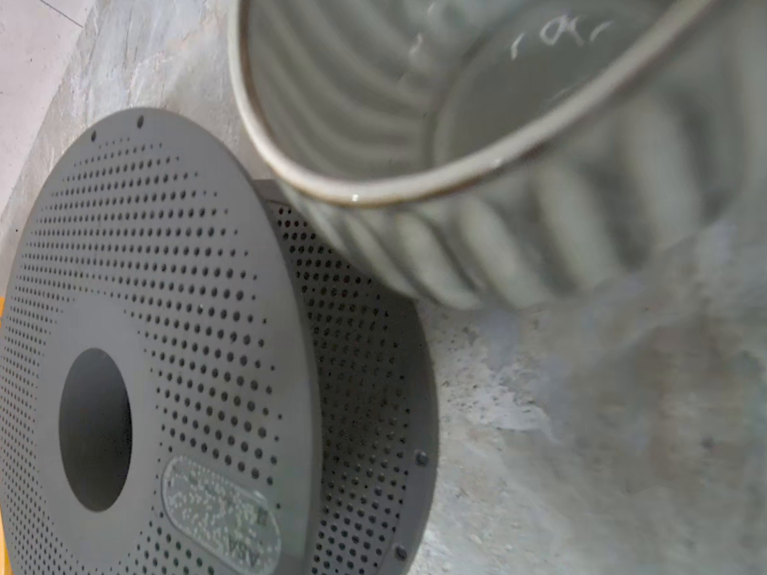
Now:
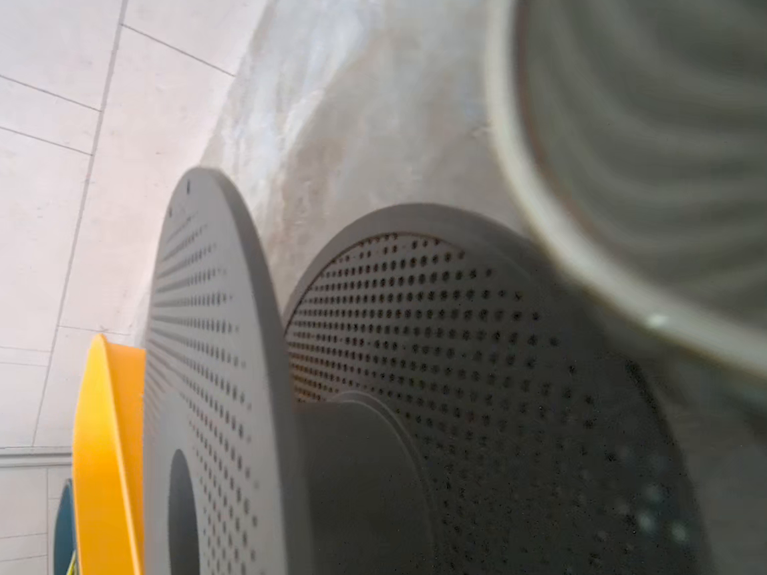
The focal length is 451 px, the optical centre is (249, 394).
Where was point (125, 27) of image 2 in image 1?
out of view
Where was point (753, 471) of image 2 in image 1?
[412, 327]
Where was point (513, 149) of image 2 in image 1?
[240, 84]
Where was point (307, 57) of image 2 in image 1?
[150, 21]
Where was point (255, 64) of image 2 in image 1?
[103, 19]
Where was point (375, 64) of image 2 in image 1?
[205, 38]
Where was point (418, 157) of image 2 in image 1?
[237, 120]
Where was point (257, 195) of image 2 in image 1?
hidden
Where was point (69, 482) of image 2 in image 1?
out of view
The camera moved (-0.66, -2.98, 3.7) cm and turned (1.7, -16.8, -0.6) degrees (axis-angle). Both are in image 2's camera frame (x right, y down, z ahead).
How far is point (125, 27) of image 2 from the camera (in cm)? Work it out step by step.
In image 1: out of view, so can't triangulate
Estimated depth ~ 29.5 cm
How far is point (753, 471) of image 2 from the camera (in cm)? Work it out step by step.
In image 1: (412, 327)
Lens distortion: small
Without the rotation = (412, 327) rotated by (-1.7, 16.8, 0.6) degrees = (584, 333)
Disparity in x = 584 - 753 = -169 px
Pixels from centre = 584 - 249 = 335 px
Depth = (focal length * move right - pixels from centre * move ahead) / disparity = (451 * (-0.66) - 335 * 3.7) / (-169) = (-297.66 - 1239.5) / (-169) = -1537.16 / (-169) = 9.1 cm
